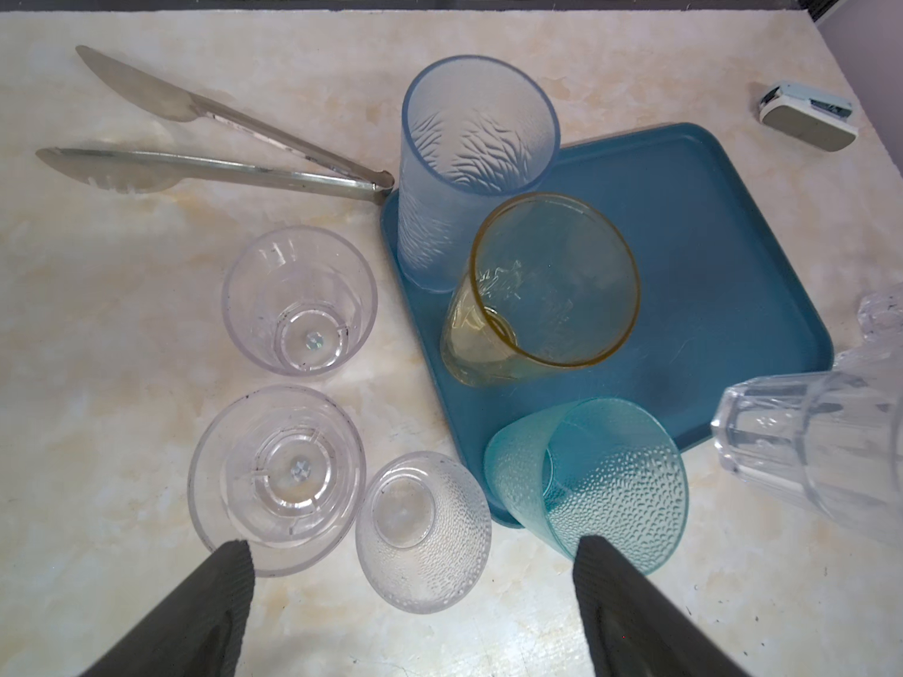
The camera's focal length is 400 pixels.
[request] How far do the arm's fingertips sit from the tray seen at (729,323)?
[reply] 41.2 centimeters
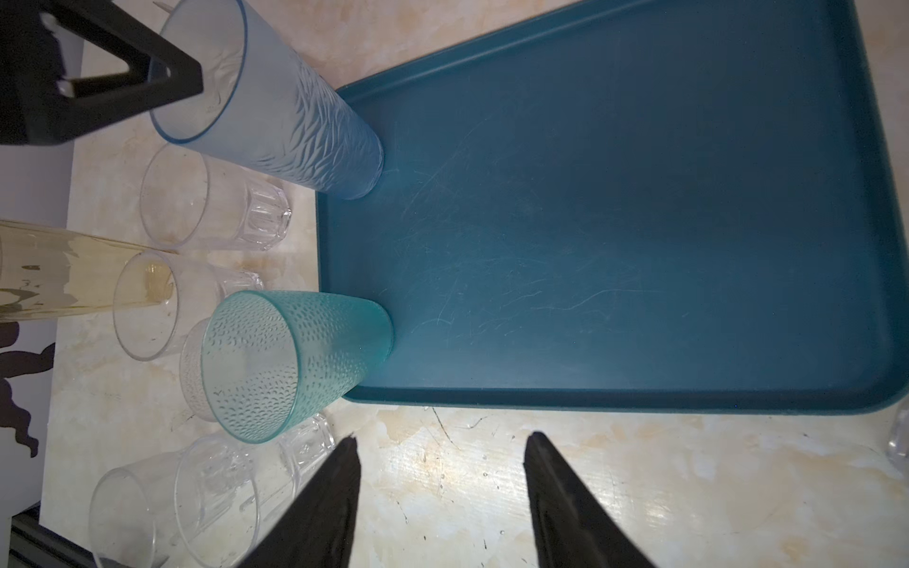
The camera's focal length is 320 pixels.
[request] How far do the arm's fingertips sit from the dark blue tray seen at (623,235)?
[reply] 19.8 centimeters
